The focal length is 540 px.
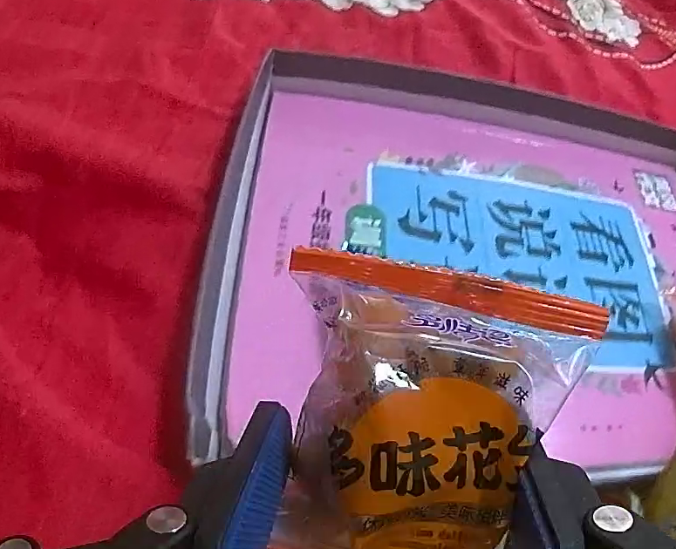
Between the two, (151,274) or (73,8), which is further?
(73,8)

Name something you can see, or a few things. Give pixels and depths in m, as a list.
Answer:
- tray (233, 239): 0.233 m
- peanut packet (438, 430): 0.093 m

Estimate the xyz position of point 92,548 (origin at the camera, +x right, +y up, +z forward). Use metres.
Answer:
(-0.041, -0.044, 0.073)

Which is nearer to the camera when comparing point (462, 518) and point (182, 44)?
point (462, 518)

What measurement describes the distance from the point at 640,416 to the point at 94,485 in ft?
0.776

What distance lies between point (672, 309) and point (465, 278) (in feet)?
0.729

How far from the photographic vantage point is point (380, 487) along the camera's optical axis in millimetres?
93

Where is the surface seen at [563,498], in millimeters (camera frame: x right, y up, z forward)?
(38, -39, 81)

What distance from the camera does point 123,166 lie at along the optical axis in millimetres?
238

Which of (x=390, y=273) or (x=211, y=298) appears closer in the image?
(x=390, y=273)

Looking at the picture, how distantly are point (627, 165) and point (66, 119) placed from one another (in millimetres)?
344

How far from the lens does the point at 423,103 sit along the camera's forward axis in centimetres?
30.6

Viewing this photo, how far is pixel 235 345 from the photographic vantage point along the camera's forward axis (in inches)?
8.44

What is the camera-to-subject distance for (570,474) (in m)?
0.087

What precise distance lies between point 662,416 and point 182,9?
38.1cm

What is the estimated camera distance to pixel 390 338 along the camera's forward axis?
0.100m

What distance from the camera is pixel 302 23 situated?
0.341 metres

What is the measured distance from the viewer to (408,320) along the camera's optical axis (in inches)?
4.04
